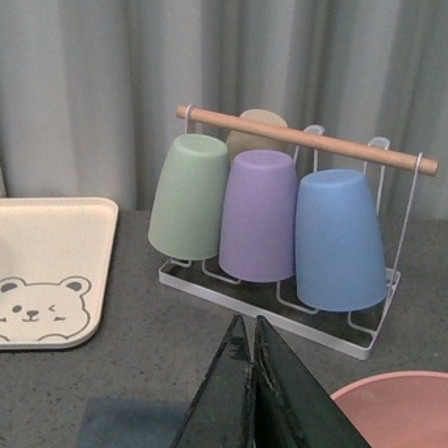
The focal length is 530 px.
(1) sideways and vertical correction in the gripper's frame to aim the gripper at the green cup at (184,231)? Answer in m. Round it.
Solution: 0.02 m left, 0.20 m down
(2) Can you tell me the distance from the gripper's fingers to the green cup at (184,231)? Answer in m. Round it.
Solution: 0.40 m
